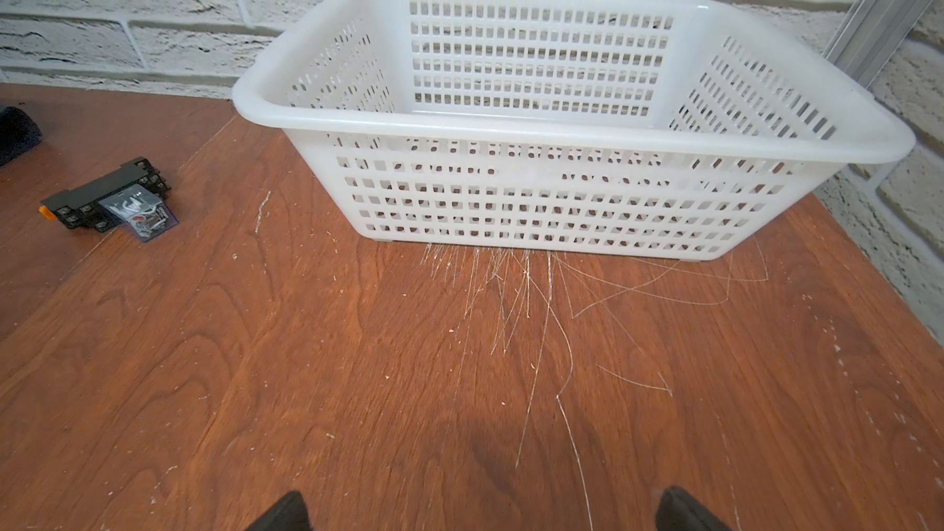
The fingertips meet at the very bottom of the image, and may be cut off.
- gripper translation to the white perforated basket @ (651,155): 0.089 metres right, 0.071 metres up and 0.131 metres forward
